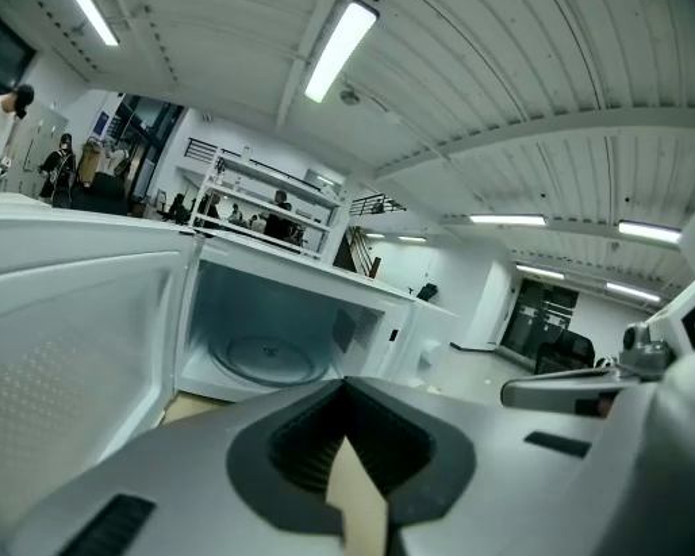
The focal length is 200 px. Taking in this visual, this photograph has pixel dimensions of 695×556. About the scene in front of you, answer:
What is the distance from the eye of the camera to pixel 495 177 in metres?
2.344

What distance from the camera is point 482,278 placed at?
4.182 m

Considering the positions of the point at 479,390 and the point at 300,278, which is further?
the point at 479,390

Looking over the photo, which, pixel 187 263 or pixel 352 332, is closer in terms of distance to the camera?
pixel 187 263

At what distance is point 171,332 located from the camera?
0.193 meters

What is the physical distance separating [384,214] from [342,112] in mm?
2979

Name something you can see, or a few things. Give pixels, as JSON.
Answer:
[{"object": "glass turntable plate", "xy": [269, 359]}]

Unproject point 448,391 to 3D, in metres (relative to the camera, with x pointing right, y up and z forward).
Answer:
(1.235, -1.390, 2.172)

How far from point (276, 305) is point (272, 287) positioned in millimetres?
47

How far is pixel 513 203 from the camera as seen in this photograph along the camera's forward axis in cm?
269.3

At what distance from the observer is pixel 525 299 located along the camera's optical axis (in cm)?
447.4

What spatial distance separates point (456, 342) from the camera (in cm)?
435.4

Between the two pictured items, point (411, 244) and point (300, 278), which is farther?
point (411, 244)

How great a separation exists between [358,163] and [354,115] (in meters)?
1.106

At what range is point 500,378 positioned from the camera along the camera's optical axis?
3.024 metres

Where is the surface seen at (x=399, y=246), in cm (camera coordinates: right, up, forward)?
(140.3, 83.9, 537.5)

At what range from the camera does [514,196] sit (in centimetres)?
251.7

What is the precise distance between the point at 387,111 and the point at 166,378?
2.527 m
